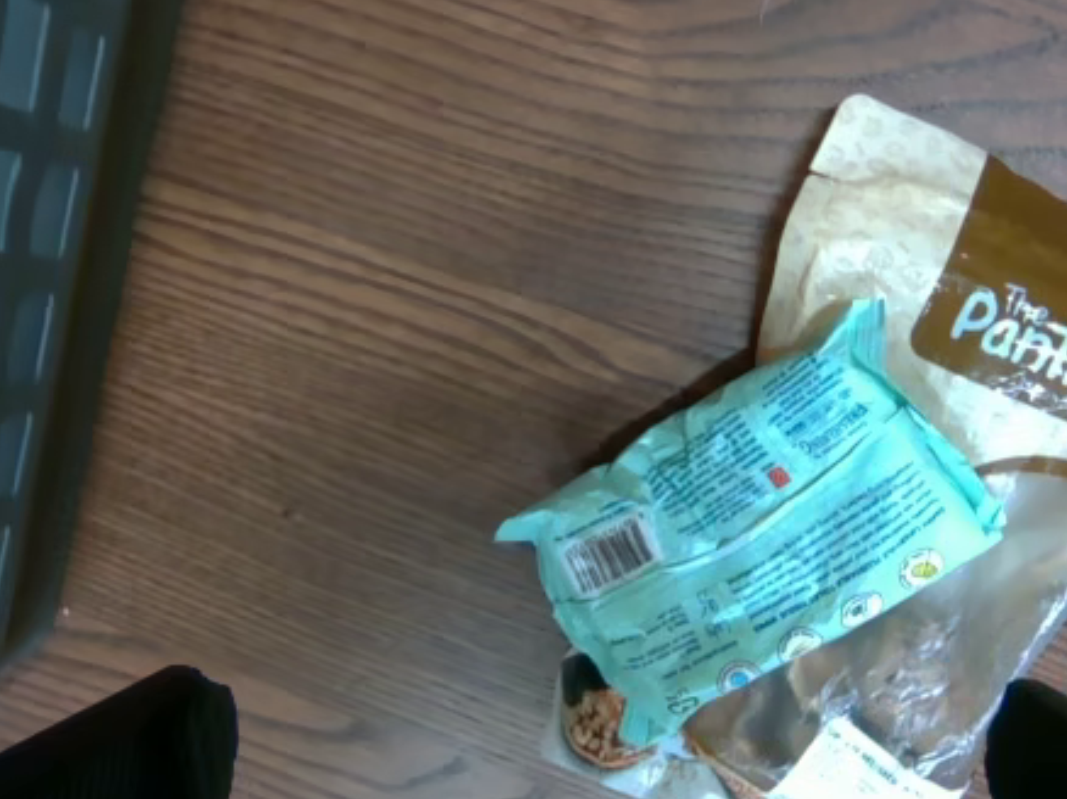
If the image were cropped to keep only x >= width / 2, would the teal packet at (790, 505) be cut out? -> no
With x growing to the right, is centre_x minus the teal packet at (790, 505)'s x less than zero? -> yes
